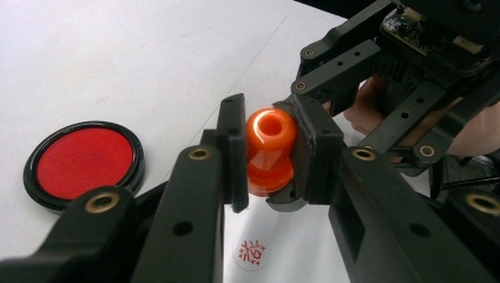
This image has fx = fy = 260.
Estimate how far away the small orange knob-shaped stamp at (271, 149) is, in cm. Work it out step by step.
Real size ≈ 3.3 cm
Opposite edges: (271, 109), (271, 192)
Size in pixels = 192 − 109 = 83 px
Depth = focal length × real size / size in pixels = 260 × 3.3 / 83 = 10.3 cm
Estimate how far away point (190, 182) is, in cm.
6.4
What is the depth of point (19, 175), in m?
0.16
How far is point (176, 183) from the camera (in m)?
0.06
